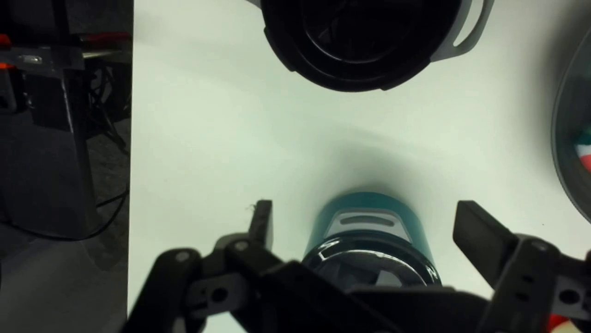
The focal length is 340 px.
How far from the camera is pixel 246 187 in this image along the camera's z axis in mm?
358

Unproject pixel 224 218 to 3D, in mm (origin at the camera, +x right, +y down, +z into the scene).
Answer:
(-82, 57, 380)

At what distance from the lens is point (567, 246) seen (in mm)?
317

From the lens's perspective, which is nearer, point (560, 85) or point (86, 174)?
point (560, 85)

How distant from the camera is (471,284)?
35.1 centimetres

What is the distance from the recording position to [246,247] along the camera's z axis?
0.378ft

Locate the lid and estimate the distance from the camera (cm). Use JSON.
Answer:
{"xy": [371, 261], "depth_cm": 25.2}

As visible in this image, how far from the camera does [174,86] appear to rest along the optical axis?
0.328 m

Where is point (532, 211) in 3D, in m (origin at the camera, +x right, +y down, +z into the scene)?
(0.215, 0.040, 0.311)

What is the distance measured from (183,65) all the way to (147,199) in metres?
0.162

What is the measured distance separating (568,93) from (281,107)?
8.58 inches

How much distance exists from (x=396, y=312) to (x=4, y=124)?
40.7 cm

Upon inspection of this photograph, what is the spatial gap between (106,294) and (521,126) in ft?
4.572

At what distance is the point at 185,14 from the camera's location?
299mm

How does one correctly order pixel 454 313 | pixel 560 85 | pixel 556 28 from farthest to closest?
pixel 556 28
pixel 560 85
pixel 454 313

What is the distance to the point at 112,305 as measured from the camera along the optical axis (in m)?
1.188

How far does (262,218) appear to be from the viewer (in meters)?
0.137

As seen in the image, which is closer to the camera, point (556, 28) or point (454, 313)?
point (454, 313)
